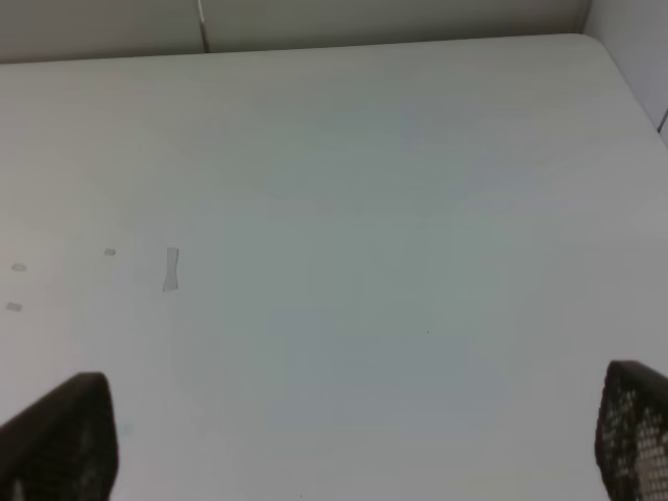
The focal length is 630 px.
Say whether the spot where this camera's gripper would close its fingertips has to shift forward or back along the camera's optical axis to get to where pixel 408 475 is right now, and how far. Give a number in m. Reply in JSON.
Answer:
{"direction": "forward", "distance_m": 0.252}

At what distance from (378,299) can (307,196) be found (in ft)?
0.39

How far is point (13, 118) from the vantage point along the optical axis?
1.933ft

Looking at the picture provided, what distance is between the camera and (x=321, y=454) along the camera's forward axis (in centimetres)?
38.1

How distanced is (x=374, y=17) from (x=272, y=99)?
0.488ft

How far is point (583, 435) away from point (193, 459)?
0.769 ft

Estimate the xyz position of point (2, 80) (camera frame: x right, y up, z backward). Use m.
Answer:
(-0.326, 0.166, -0.626)

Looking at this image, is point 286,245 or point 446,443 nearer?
point 446,443

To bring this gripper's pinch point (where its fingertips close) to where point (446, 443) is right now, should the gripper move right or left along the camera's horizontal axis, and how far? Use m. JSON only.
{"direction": "right", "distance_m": 0.063}

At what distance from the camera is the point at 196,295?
1.505ft

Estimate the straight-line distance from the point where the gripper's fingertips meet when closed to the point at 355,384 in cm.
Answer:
29.7

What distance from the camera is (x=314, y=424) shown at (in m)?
0.39

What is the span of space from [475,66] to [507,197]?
190mm

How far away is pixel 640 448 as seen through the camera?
0.359 ft

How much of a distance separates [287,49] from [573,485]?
1.627ft

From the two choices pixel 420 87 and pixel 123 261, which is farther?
pixel 420 87

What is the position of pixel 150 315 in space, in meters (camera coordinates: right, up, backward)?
(-0.130, -0.045, -0.447)

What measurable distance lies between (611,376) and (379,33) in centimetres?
61.6

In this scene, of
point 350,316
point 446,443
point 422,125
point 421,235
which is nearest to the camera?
point 446,443

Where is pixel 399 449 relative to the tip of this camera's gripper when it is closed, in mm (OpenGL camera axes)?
(35, -89, -262)

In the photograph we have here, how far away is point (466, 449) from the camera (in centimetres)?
38.2

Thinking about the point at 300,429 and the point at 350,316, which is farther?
the point at 350,316

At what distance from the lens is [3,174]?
0.54 metres

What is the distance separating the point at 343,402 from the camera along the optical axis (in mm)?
403

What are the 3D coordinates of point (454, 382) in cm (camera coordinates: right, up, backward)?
(7.6, -8.5, -41.2)

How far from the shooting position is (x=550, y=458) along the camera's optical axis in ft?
1.24

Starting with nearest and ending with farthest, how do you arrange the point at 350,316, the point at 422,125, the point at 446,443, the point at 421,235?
the point at 446,443
the point at 350,316
the point at 421,235
the point at 422,125
